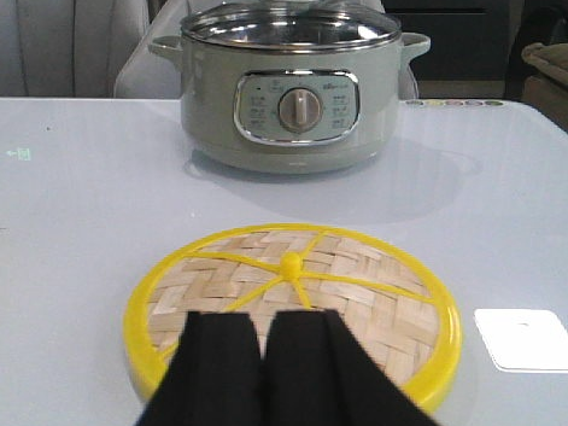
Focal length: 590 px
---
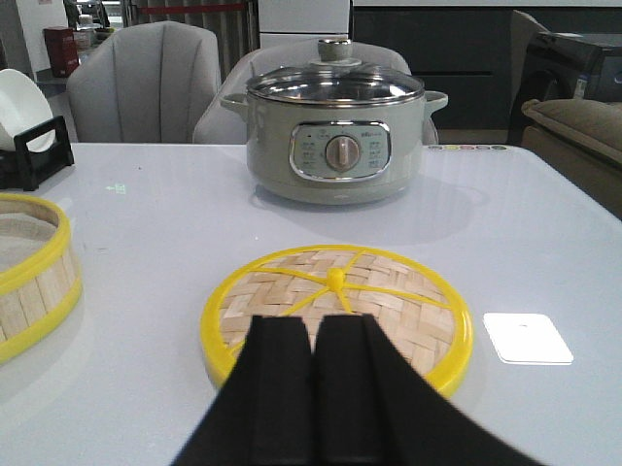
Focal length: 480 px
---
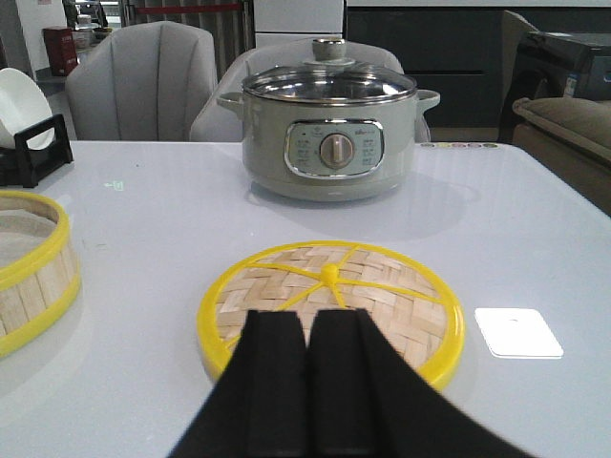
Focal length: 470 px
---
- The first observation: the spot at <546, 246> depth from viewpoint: 20.3 in.
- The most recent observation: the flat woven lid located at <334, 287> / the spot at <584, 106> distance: 53.6 in.
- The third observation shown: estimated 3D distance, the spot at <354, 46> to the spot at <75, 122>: 36.5 in.
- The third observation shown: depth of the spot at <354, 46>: 39.7 in.
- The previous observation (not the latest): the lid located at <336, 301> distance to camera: 14.8 in.
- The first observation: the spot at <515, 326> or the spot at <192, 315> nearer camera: The spot at <192, 315>.
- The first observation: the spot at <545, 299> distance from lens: 17.6 in.
